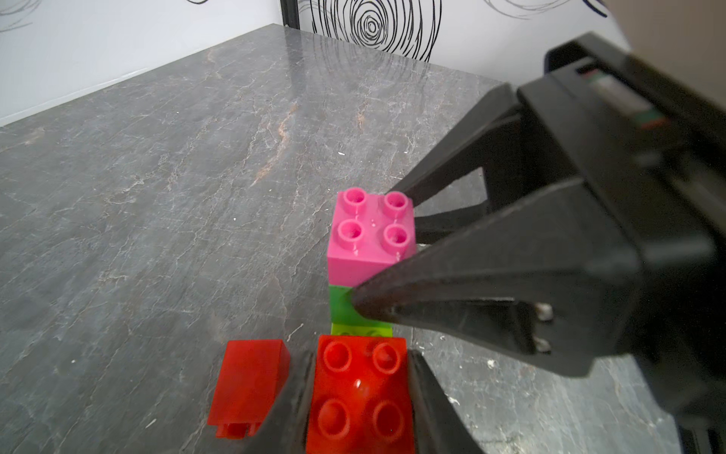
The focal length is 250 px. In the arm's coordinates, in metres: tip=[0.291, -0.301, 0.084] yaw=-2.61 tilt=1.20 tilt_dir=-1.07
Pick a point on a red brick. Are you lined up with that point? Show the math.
Red brick: pixel (360, 397)
Where the gripper would land if it went straight down: (361, 372)
Offset right in the image ≈ -0.001 m
Offset up in the image ≈ -0.010 m
Image right, in the arm's axes = (cos(yaw), sin(yaw)) = (cos(-2.61), sin(-2.61)) = (-0.862, -0.507)
Image up, in the arm's axes = (-sin(yaw), cos(yaw)) = (0.507, -0.862)
Move = offset right × image right + offset up × image up = -0.001 × (-0.862, -0.507) + (-0.010) × (0.507, -0.862) = (-0.004, 0.009) m
New position = tip + move = (0.291, -0.301) + (-0.004, 0.009) = (0.287, -0.292) m
Distance to move = √((-0.004)² + 0.009²) = 0.010 m
Lined up (within 0.02 m)? 0.010 < 0.02, so yes
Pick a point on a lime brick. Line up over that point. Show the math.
Lime brick: pixel (362, 328)
Where the gripper would land if it went straight down: (361, 372)
Offset right in the image ≈ 0.001 m
Offset up in the image ≈ 0.020 m
Image right, in the arm's axes = (cos(yaw), sin(yaw)) = (cos(-2.61), sin(-2.61)) = (-0.862, -0.507)
Image up, in the arm's axes = (-sin(yaw), cos(yaw)) = (0.507, -0.862)
Move = offset right × image right + offset up × image up = 0.001 × (-0.862, -0.507) + 0.020 × (0.507, -0.862) = (0.009, -0.018) m
New position = tip + move = (0.291, -0.301) + (0.009, -0.018) = (0.300, -0.319) m
Distance to move = √(0.009² + (-0.018)²) = 0.02012 m
Lined up before moving (within 0.02 m)? 0.02012 ≥ 0.02, so no
